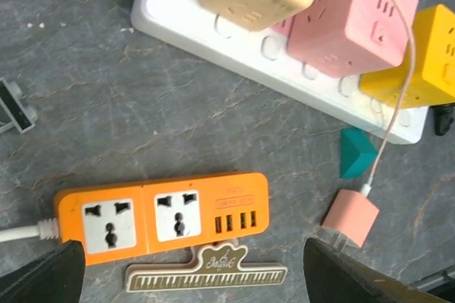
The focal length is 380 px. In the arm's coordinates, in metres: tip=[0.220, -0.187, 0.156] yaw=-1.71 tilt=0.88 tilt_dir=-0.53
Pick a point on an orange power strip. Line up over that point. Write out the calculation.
Orange power strip: pixel (161, 214)
Going straight down, the gripper lands at: (119, 216)
Error right in the picture ≈ 0.030 m
Error up in the picture ≈ 0.000 m
Picture right, in the arm's axes = (cos(yaw), sin(yaw)) = (cos(-1.71), sin(-1.71)) = (-0.139, -0.990)
Picture up, in the arm's axes = (-sin(yaw), cos(yaw)) = (0.990, -0.139)
Move = error right × picture right + error up × picture up = 0.030 × (-0.139, -0.990) + 0.000 × (0.990, -0.139) = (-0.004, -0.030) m
New position = tip + move = (0.220, -0.187) + (-0.004, -0.030) = (0.216, -0.217) m
Distance to move = √((-0.004)² + (-0.030)²) = 0.030 m
Lined up before moving (within 0.02 m)? 0.030 ≥ 0.02, so no
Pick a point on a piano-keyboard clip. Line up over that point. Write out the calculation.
Piano-keyboard clip: pixel (205, 271)
Going straight down, the gripper lands at: (119, 216)
Error right in the picture ≈ 0.075 m
Error up in the picture ≈ -0.052 m
Picture right, in the arm's axes = (cos(yaw), sin(yaw)) = (cos(-1.71), sin(-1.71)) = (-0.139, -0.990)
Picture up, in the arm's axes = (-sin(yaw), cos(yaw)) = (0.990, -0.139)
Move = error right × picture right + error up × picture up = 0.075 × (-0.139, -0.990) + (-0.052) × (0.990, -0.139) = (-0.062, -0.067) m
New position = tip + move = (0.220, -0.187) + (-0.062, -0.067) = (0.158, -0.254) m
Distance to move = √((-0.062)² + (-0.067)²) = 0.091 m
Lined up before moving (within 0.02 m)? 0.091 ≥ 0.02, so no
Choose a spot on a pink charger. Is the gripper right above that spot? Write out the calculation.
Pink charger: pixel (350, 217)
Going straight down, the gripper lands at: (119, 216)
Error right in the picture ≈ 0.219 m
Error up in the picture ≈ -0.014 m
Picture right, in the arm's axes = (cos(yaw), sin(yaw)) = (cos(-1.71), sin(-1.71)) = (-0.139, -0.990)
Picture up, in the arm's axes = (-sin(yaw), cos(yaw)) = (0.990, -0.139)
Move = error right × picture right + error up × picture up = 0.219 × (-0.139, -0.990) + (-0.014) × (0.990, -0.139) = (-0.044, -0.215) m
New position = tip + move = (0.220, -0.187) + (-0.044, -0.215) = (0.176, -0.402) m
Distance to move = √((-0.044)² + (-0.215)²) = 0.219 m
Lined up (within 0.02 m)? 0.219 ≥ 0.02, so no
